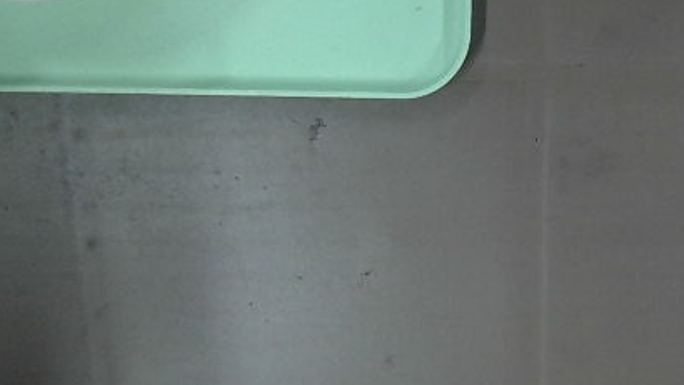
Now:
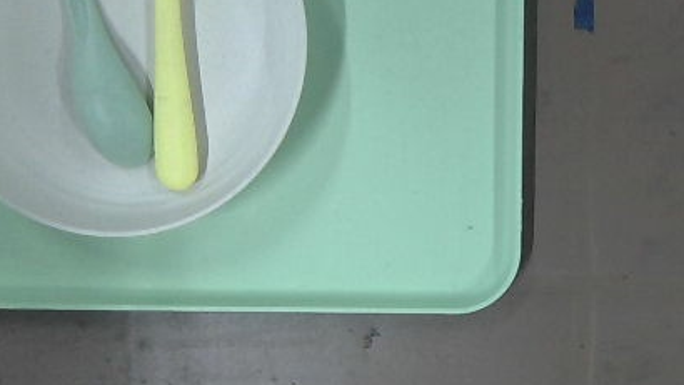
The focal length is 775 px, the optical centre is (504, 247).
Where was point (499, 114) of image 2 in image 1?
out of view
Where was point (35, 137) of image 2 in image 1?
out of view
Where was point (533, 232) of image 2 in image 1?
[485, 14]
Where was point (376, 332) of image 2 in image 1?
[321, 123]
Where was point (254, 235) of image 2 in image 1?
[190, 14]
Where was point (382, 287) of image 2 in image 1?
[327, 73]
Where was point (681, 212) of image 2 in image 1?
out of view
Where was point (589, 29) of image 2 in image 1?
out of view
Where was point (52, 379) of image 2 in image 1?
out of view
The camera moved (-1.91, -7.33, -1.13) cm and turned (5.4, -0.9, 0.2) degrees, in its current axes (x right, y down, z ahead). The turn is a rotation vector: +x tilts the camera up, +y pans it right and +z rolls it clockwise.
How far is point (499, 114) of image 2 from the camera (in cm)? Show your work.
In image 1: out of view, so can't triangulate
Depth by eye ≈ 40.7 cm
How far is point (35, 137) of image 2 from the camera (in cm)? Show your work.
In image 1: out of view, so can't triangulate
Depth by eye ≈ 40.6 cm
